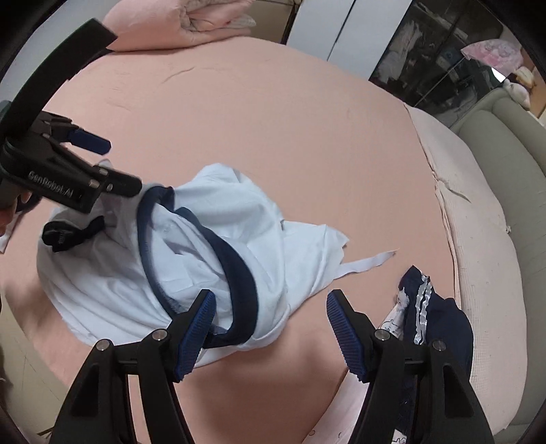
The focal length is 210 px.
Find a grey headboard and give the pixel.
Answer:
(505, 137)

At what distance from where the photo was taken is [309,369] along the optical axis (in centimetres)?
17.8

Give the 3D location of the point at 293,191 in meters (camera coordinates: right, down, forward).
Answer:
(0.029, -0.060, 0.276)

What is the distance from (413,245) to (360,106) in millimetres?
485

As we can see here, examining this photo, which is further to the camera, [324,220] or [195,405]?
[324,220]

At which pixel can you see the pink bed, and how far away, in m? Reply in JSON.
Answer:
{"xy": [273, 130], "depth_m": 0.333}

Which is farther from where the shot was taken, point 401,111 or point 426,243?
point 401,111

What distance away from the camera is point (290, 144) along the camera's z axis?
1.063ft

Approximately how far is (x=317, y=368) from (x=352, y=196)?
0.791ft

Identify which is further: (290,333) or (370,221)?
(370,221)

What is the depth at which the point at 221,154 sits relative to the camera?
276 millimetres

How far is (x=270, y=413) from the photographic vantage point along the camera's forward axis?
0.148 m

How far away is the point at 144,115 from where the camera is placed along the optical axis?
28.6 centimetres

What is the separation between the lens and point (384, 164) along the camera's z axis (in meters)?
0.385

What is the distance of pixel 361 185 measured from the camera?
32.4cm

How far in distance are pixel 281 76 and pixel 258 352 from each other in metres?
0.661

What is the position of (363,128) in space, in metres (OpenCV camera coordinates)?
(0.229, -0.269, 0.443)

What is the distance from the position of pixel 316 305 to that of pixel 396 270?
0.460ft

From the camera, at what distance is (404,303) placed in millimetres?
219
